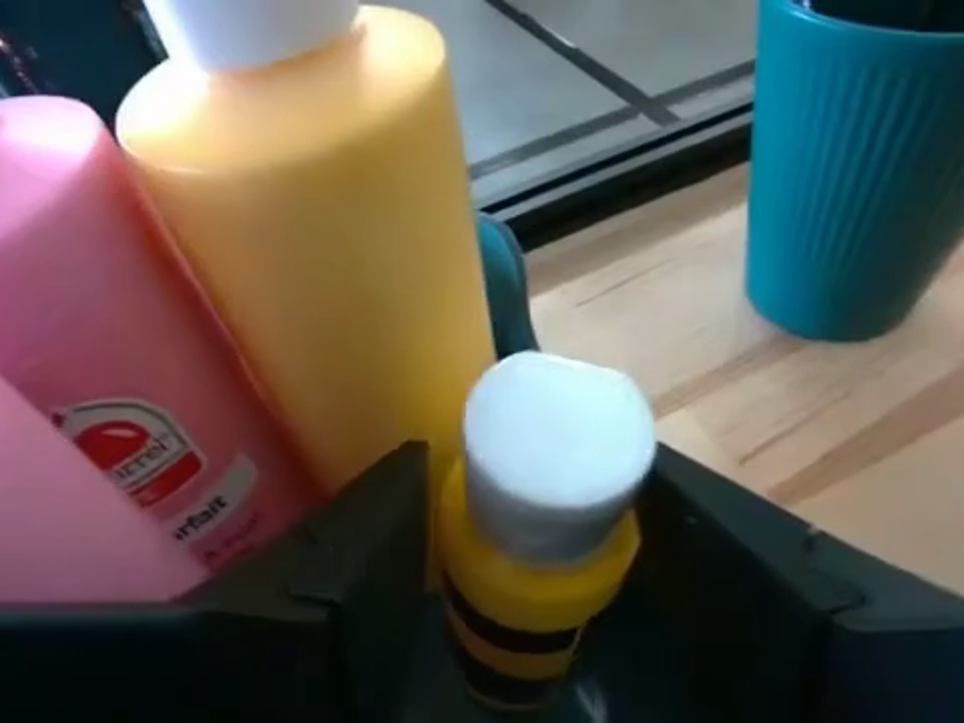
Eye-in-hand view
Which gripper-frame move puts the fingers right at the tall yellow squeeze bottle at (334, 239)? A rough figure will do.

3 centimeters to the left / 4 centimeters up / 1 centimeter back

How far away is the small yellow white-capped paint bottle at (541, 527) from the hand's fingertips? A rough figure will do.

3 centimeters

